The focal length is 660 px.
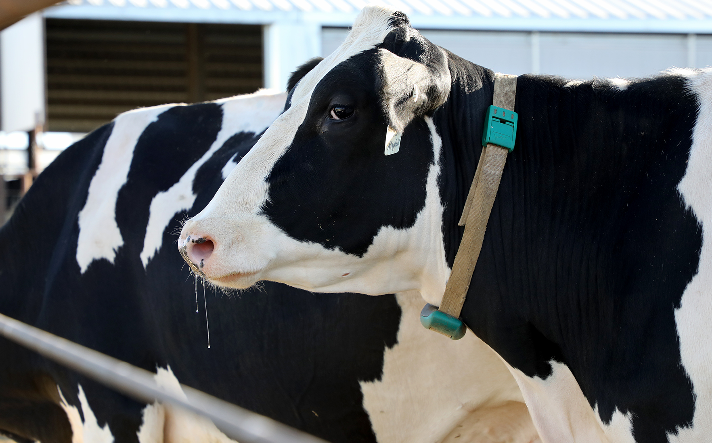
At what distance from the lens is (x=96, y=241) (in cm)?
282

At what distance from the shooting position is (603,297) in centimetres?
161

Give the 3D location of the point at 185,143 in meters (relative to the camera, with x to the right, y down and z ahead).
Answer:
(-0.73, -0.33, 2.81)

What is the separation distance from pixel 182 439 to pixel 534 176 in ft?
6.15

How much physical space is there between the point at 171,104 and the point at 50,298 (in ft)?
3.31

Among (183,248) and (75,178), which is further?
(75,178)

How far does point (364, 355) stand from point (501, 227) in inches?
26.5

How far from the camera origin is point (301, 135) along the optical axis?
5.59 ft

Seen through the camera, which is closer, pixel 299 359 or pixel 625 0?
pixel 299 359

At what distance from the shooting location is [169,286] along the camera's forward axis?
255 centimetres

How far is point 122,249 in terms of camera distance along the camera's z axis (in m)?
2.76

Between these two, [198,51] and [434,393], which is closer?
[434,393]

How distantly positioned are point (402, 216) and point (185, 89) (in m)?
15.2

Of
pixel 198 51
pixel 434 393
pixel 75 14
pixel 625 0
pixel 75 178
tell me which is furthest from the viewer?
pixel 198 51

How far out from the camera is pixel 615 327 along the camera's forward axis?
5.13ft

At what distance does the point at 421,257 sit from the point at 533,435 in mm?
775

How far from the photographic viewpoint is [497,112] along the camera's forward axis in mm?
1698

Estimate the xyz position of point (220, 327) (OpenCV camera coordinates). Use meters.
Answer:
(-0.50, 0.39, 2.43)

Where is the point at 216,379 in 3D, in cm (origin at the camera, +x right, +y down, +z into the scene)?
(-53, 59, 249)

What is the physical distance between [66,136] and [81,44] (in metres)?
11.0

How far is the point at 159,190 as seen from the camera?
2.74m

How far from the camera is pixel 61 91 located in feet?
52.6

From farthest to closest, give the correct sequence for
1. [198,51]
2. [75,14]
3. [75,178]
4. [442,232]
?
1. [198,51]
2. [75,14]
3. [75,178]
4. [442,232]
